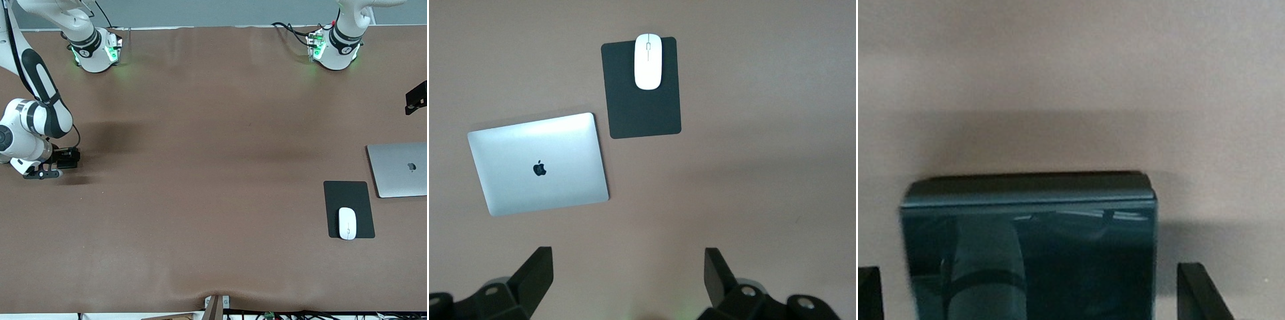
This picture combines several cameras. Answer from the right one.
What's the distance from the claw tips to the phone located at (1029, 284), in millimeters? 26
